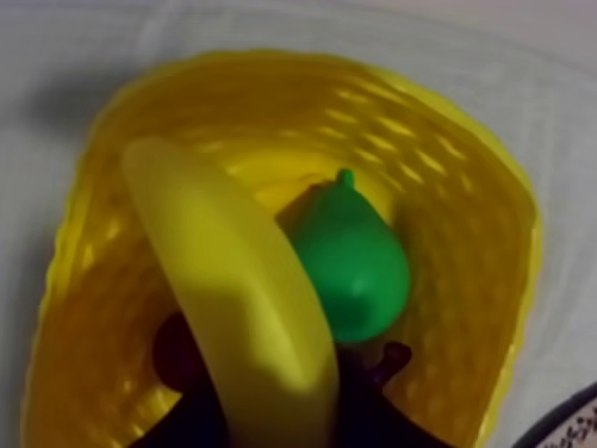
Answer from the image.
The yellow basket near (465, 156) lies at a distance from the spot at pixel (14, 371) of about 12 in.
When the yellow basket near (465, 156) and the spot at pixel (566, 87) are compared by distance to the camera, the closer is the yellow basket near (465, 156).
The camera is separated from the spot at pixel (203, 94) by 7 in.
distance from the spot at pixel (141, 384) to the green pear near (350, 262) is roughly 5 in
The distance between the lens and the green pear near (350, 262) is 8 in.
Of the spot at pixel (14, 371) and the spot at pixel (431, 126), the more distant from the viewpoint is the spot at pixel (14, 371).
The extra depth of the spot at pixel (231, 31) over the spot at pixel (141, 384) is 2 in.
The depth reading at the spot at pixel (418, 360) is 8 in.
